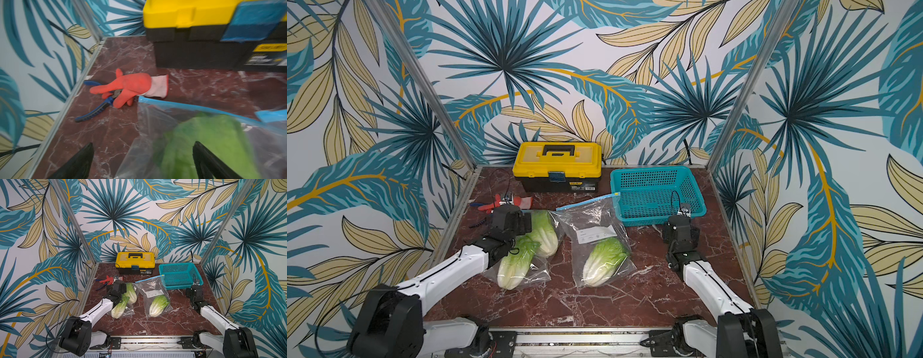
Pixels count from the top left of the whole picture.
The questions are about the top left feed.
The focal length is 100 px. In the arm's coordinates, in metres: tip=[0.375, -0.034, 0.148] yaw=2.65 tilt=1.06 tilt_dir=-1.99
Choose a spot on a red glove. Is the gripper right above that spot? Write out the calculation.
Red glove: at (128, 86)
Spot straight below the gripper: (151, 153)
Offset right in the image ≈ -0.049 m
Offset up in the image ≈ 0.135 m
Image right, in the arm's axes = (cos(yaw), sin(yaw)) = (cos(2.65), sin(2.65)) = (-0.882, 0.472)
Image up, in the arm's axes = (-sin(yaw), cos(yaw)) = (-0.472, -0.882)
Move = offset right · image right + offset up · image up = -0.049 · (-0.882, 0.472) + 0.135 · (-0.472, -0.882) = (-0.021, -0.142) m
New position = tip + move = (0.375, -0.034) + (-0.021, -0.142) = (0.354, -0.176) m
Distance to move = √((-0.021)² + (-0.142)²) = 0.144 m
Lined up (within 0.02 m)? 0.144 ≥ 0.02, so no
